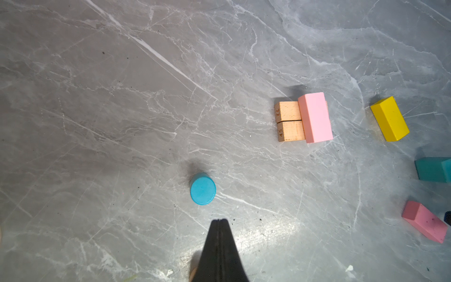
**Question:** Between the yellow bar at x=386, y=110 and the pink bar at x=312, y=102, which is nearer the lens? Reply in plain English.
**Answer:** Between the pink bar at x=312, y=102 and the yellow bar at x=386, y=110, the lens is nearest to the pink bar.

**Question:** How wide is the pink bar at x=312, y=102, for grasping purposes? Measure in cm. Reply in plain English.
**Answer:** Measured across, the pink bar at x=312, y=102 comes to 3.4 cm.

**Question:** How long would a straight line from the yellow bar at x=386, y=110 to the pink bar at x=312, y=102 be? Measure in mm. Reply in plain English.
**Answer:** From the yellow bar at x=386, y=110 to the pink bar at x=312, y=102 it is 141 mm.

